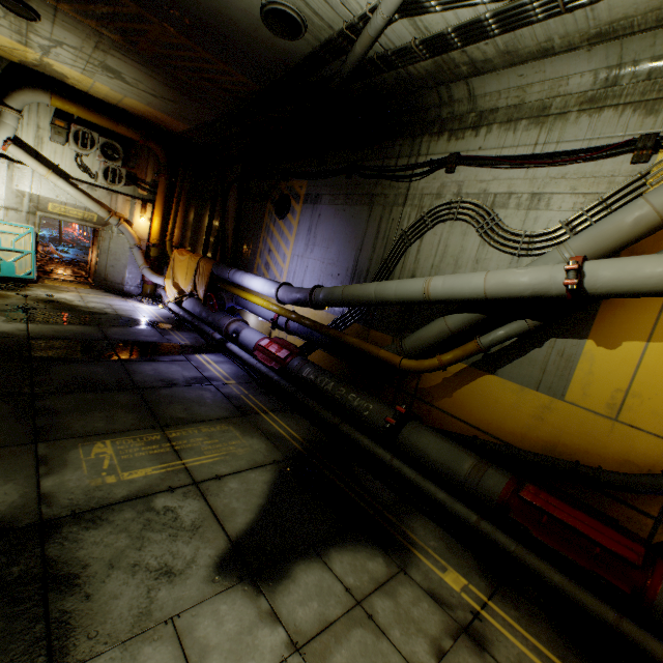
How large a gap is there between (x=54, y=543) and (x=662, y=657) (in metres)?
5.84

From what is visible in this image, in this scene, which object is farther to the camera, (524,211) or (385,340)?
(385,340)

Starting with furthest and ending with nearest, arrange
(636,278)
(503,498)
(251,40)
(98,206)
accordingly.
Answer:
(98,206)
(251,40)
(503,498)
(636,278)

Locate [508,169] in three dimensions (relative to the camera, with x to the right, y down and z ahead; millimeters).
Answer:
(3224, -2959, 6051)

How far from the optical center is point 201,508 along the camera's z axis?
12.8ft

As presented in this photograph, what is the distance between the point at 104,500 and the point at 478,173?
780 centimetres

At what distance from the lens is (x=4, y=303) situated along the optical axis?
9344 millimetres

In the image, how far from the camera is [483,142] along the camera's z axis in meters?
6.41

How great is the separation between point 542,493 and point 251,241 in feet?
37.3

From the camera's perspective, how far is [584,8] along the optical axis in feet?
14.4

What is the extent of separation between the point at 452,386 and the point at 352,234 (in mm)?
4632

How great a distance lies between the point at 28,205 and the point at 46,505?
534 inches

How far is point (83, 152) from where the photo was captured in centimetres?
1242

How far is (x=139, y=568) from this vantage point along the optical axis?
9.93 feet

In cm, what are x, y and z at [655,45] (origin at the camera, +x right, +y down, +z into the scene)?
(446, -395, 457)

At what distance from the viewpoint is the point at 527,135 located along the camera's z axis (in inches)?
230

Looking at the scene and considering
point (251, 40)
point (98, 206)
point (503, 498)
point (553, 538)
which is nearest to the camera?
point (553, 538)

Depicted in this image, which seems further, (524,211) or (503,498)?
(524,211)

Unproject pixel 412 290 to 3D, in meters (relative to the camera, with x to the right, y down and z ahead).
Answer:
(1.45, -0.73, 5.92)

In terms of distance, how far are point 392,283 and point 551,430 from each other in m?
3.60

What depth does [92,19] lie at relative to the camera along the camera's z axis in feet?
24.3

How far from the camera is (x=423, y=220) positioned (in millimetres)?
7156
